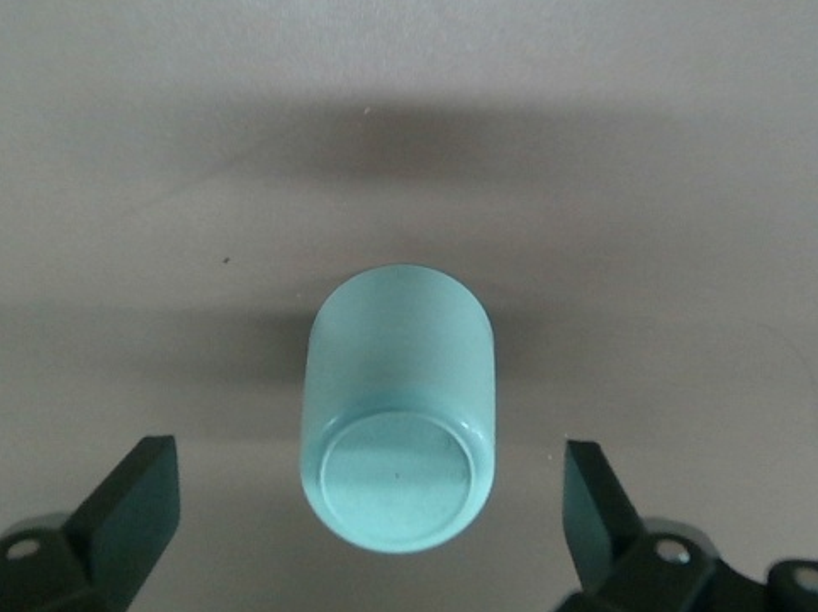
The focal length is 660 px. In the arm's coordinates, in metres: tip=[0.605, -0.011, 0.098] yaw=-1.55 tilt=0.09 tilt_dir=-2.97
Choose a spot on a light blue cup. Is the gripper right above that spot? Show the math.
Light blue cup: at (401, 406)
Where the gripper would land: (380, 425)
Gap right in the image ≈ 0.006 m
Gap up in the image ≈ 0.005 m
Image right, in the arm's axes = (cos(yaw), sin(yaw)) = (cos(-1.55), sin(-1.55)) = (0.021, -1.000)
Image up, in the arm's axes = (-sin(yaw), cos(yaw)) = (1.000, 0.021)
Move = gap right · image right + gap up · image up = 0.006 · (0.021, -1.000) + 0.005 · (1.000, 0.021) = (0.005, -0.006) m
New position = tip + move = (0.605, -0.011) + (0.005, -0.006) = (0.610, -0.017) m
Length of the move = √(0.005² + (-0.006)²) = 0.008 m
Lined up (within 0.02 m)? 0.008 < 0.02, so yes
